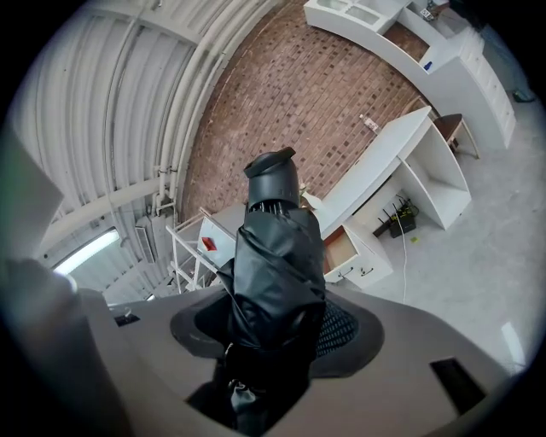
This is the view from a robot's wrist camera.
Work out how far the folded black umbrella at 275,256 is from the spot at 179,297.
About 6.9 cm.
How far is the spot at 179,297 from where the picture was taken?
I'd estimate 6.3 cm.
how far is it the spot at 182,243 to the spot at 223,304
Just about 156.7 cm.
